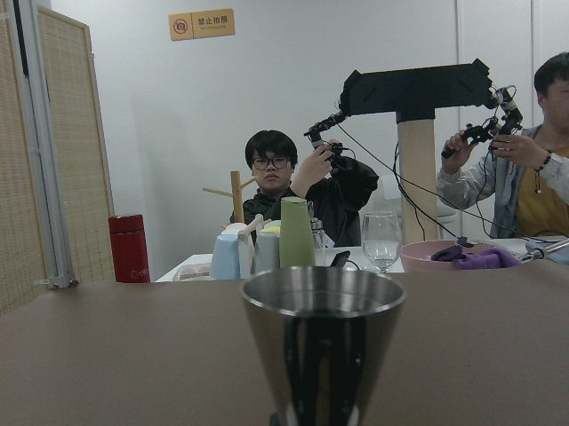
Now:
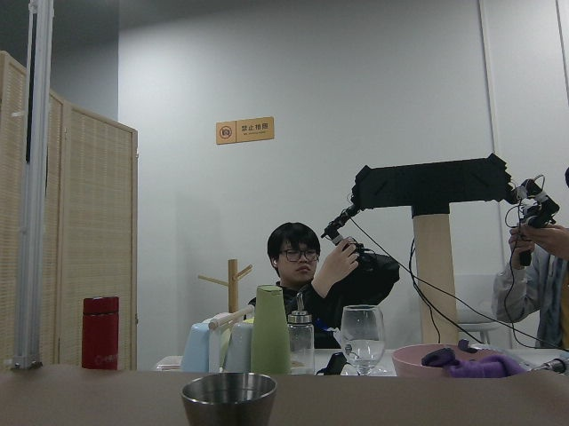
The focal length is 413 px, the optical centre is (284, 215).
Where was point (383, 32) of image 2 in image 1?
out of view
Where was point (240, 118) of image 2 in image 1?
[195, 10]
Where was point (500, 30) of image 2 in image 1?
out of view
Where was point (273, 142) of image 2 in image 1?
[234, 38]
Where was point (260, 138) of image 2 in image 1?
[220, 33]
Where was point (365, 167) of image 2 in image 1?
[355, 72]
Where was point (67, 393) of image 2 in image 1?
[127, 307]
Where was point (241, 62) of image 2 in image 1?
out of view
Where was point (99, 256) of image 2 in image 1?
[69, 168]
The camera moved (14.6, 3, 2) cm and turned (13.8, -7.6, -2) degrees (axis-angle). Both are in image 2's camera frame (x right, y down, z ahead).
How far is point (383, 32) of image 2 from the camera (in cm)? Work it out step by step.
Match in image 1: out of view, so can't triangulate
Estimated depth ≈ 263.9 cm
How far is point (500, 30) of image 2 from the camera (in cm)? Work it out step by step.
Match in image 1: out of view, so can't triangulate
Estimated depth ≈ 246.7 cm
